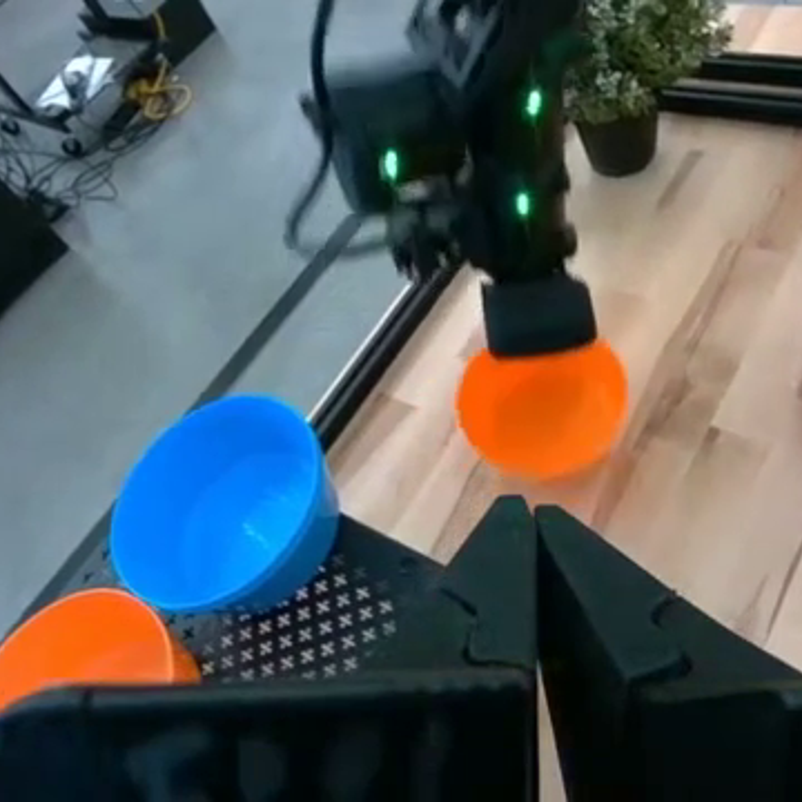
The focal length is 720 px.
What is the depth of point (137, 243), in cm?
245.9
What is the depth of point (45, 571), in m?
1.757
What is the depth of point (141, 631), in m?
0.353
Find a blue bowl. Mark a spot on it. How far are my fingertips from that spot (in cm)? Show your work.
Where the fingertips would meet: pixel (541, 534), depth ≈ 11.0 cm
Blue bowl: pixel (228, 504), depth ≈ 41.2 cm
Ahead = object depth - fingertip depth = 41.2 - 11.0 = 30.2 cm
Right of the fingertips ≈ -15.1 cm
Down from the fingertips ≈ 3.6 cm
Distance = √(ahead² + right² + down²) = √(30.2² + (-15.1)² + 3.6²) = 34.0 cm
